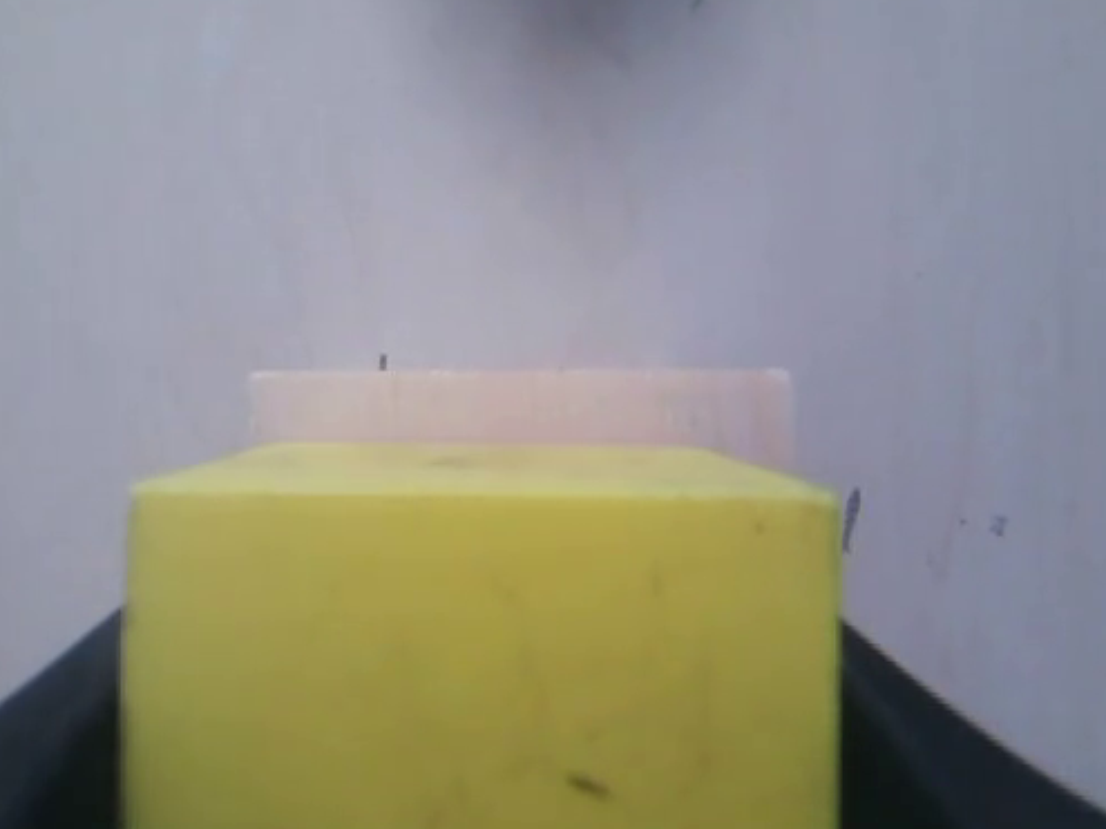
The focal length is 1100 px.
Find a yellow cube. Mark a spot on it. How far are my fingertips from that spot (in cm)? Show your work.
Where the fingertips would meet: pixel (496, 672), depth ≈ 12.0 cm
Yellow cube: pixel (472, 707), depth ≈ 8.0 cm
Forward = object depth − fingertip depth = 8.0 − 12.0 = -4.0 cm
Right of the fingertips ≈ -0.2 cm
Down from the fingertips ≈ -0.8 cm
Straight-line distance = √(forward² + right² + down²) = √((-4.0)² + (-0.2)² + (-0.8)²) = 4.1 cm
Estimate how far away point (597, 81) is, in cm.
23.7
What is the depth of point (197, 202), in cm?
23.3
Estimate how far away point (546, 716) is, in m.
0.080
